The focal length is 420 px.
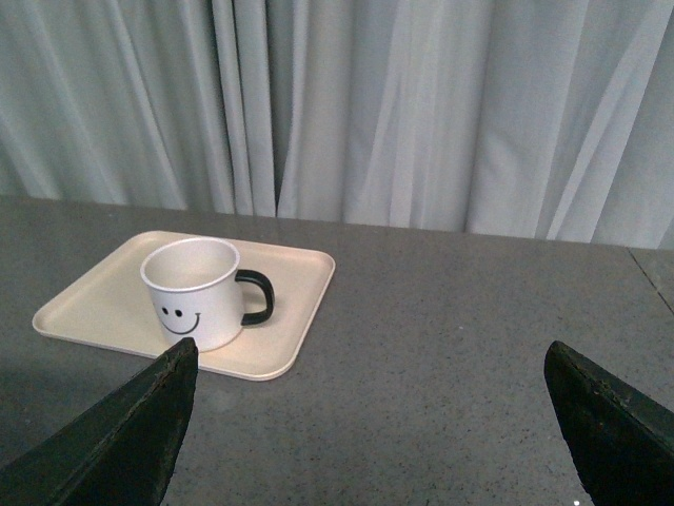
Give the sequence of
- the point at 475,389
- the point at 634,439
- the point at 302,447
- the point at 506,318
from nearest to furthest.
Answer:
the point at 634,439 → the point at 302,447 → the point at 475,389 → the point at 506,318

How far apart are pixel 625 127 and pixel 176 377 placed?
0.59 m

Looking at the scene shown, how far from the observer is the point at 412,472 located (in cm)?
32.4

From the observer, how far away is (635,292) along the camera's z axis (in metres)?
0.52

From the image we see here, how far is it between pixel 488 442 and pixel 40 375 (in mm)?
424

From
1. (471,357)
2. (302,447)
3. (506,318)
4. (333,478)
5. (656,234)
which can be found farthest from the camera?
(656,234)

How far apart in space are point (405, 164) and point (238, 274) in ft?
1.00

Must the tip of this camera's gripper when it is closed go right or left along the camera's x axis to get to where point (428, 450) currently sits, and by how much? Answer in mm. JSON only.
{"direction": "right", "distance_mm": 66}

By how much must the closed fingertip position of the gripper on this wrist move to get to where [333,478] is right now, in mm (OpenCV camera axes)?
(-11, 146, 219)

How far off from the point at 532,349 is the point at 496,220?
239mm

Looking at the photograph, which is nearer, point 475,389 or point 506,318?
point 475,389

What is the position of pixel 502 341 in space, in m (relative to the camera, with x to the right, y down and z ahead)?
(0.177, 0.089, 0.447)

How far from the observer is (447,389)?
1.287 ft

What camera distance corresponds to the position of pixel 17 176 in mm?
775

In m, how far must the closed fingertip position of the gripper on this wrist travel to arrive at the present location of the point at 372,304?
0.41

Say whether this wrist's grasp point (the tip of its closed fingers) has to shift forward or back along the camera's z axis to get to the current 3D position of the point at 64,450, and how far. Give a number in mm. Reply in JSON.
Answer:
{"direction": "back", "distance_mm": 37}

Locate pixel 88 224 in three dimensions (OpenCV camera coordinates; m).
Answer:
(-0.412, -0.056, 0.691)

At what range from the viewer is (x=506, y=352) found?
0.43 meters

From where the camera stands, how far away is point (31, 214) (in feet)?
2.37

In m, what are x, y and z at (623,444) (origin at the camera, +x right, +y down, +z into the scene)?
(0.052, 0.034, 0.075)

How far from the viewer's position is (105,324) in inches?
18.60

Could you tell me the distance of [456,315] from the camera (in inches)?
19.03

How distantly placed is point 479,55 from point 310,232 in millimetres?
337

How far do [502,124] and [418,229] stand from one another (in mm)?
201

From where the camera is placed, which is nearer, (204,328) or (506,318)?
(204,328)

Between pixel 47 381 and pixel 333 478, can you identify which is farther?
pixel 47 381

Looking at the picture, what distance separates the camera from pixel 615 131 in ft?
1.65
